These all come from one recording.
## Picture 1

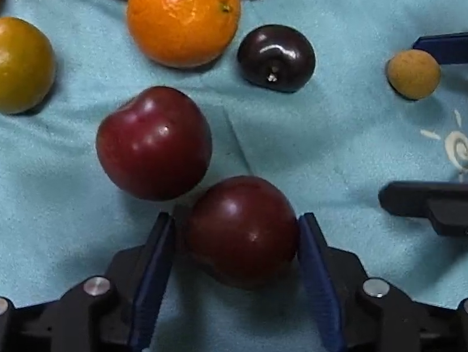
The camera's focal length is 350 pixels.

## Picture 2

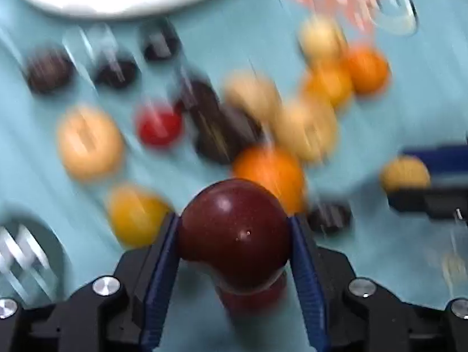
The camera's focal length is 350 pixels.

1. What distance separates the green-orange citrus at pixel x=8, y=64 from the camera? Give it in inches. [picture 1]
About 4.2 inches
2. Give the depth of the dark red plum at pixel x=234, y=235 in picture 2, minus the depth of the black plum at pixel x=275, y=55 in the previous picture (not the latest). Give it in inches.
-1.3 inches
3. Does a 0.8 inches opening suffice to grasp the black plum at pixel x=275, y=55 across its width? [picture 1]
No
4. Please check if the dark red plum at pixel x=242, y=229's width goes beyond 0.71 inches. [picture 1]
Yes
